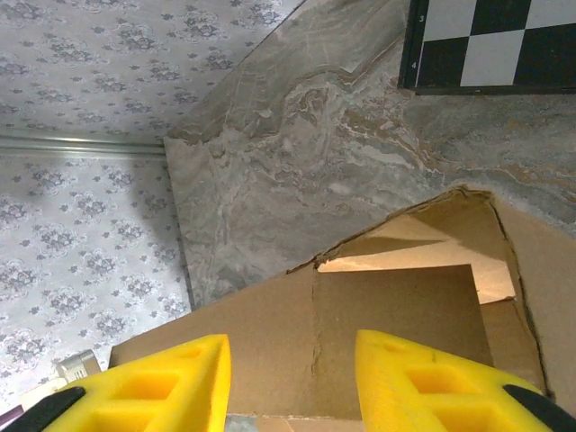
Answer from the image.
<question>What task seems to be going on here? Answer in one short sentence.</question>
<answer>A yellow two-fingered gripper seems to be reaching towards or into an open container.</answer>
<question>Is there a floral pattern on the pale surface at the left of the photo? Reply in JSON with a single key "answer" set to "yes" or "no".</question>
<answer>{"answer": "yes"}</answer>
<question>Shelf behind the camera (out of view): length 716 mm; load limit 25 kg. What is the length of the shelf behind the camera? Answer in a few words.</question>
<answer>716 mm</answer>
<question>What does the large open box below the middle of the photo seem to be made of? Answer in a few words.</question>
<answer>Brown cardboard</answer>
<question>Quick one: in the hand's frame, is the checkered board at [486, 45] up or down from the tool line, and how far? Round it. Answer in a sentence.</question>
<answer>Nudge it 8 cm up.</answer>
